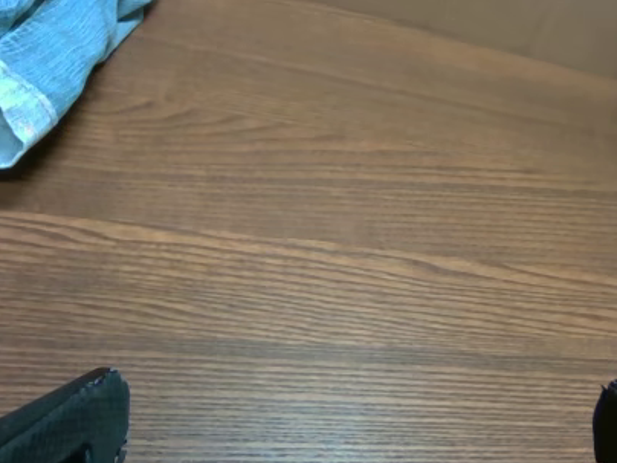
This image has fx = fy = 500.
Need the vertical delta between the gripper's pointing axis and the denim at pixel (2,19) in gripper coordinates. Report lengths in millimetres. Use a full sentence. According to the wrist camera, the denim at pixel (2,19) sits relative to the claw's center line at 54 millimeters up.
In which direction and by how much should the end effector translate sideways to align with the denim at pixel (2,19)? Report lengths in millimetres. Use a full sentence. The sideways correction needed to align the end effector with the denim at pixel (2,19) is 199 millimeters to the left.
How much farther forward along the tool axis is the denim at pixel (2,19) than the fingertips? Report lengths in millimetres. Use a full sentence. For the fingertips to be even with the denim at pixel (2,19), the arm must advance 220 millimeters.
